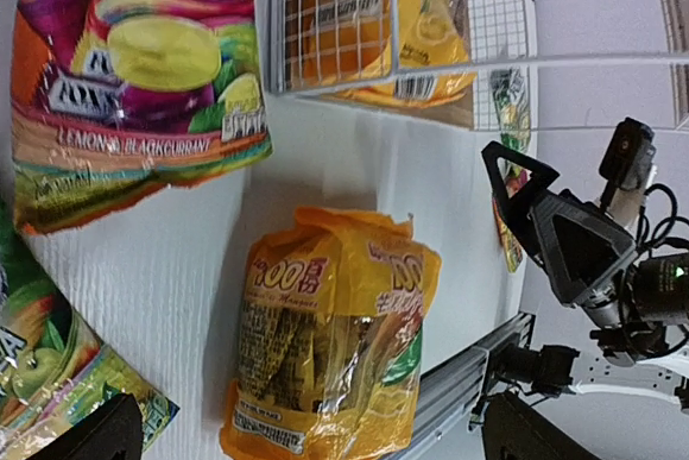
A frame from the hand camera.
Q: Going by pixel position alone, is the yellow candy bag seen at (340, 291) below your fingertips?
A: no
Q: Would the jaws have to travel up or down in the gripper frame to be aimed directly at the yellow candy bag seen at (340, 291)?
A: down
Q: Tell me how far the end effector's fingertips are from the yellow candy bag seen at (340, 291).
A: approx. 0.098 m
